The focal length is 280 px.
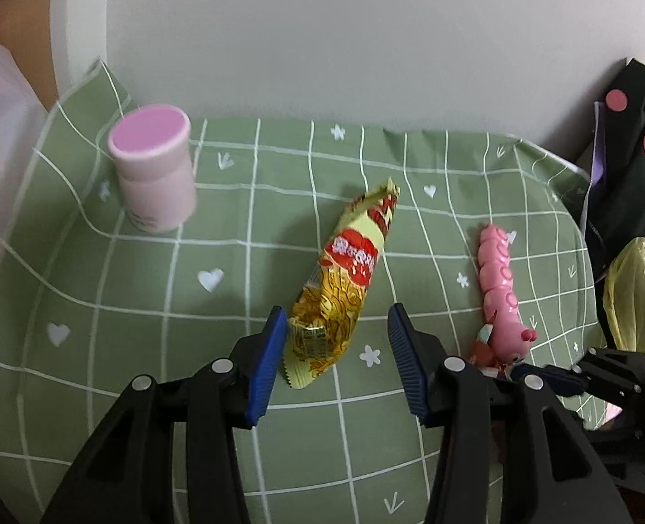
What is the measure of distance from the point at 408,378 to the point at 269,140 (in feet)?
0.676

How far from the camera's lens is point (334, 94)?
211 millimetres

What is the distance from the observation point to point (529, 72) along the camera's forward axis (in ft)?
0.583

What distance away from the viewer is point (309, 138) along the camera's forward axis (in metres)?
0.228

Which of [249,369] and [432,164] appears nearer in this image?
[249,369]

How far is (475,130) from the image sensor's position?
25.4 cm

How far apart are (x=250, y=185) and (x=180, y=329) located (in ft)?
0.371

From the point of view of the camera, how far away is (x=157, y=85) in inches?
6.60

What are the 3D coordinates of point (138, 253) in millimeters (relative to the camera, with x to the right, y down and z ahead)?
(-115, -4, 146)

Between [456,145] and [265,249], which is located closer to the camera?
[265,249]

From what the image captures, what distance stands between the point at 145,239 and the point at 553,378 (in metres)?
0.282

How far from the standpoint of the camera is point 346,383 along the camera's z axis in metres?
0.150

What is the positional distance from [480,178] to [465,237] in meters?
0.072

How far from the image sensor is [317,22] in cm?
14.9

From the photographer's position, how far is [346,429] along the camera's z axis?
13.7 cm

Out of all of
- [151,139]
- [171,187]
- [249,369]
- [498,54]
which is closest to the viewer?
[249,369]

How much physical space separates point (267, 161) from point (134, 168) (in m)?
0.115

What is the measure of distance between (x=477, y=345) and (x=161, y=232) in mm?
230

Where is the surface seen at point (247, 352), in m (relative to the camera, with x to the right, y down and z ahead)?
(-0.026, 0.031, 0.090)

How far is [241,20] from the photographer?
0.137m

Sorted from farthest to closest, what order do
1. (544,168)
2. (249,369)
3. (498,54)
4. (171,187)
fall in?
(544,168) → (498,54) → (171,187) → (249,369)

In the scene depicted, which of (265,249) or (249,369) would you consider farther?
(265,249)

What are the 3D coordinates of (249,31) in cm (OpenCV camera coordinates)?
(-5.6, -16.8, 14.8)
